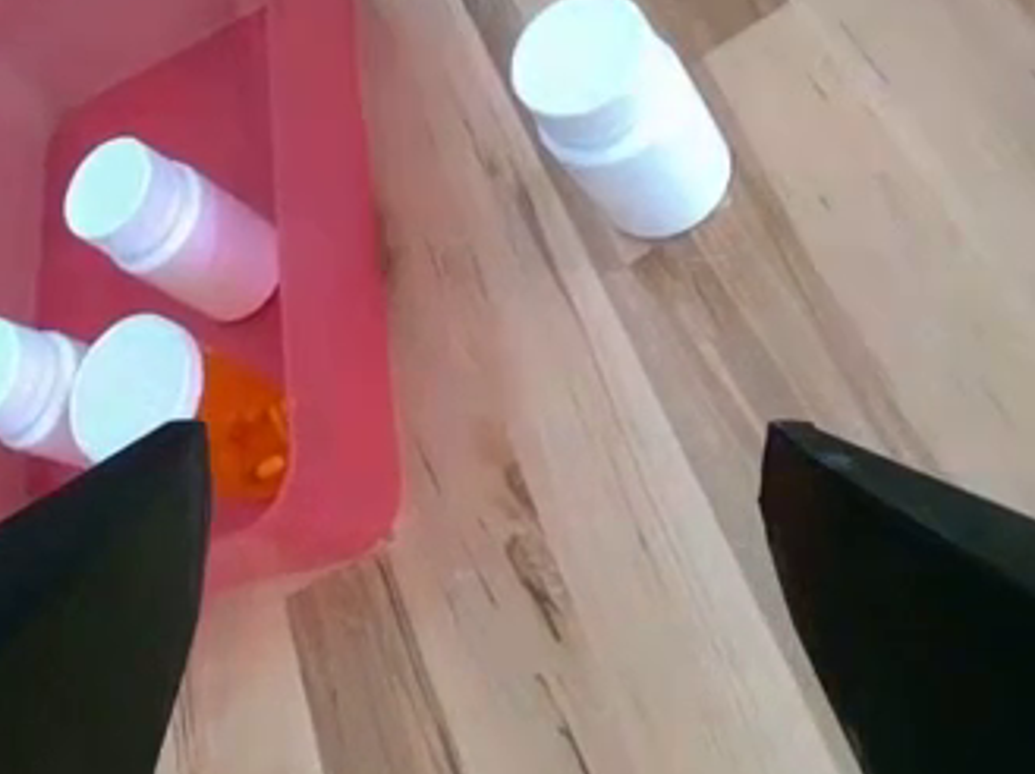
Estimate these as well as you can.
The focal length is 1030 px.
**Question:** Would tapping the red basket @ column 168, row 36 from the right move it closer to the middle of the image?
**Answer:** no

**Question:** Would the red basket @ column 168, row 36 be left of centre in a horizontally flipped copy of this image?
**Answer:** no

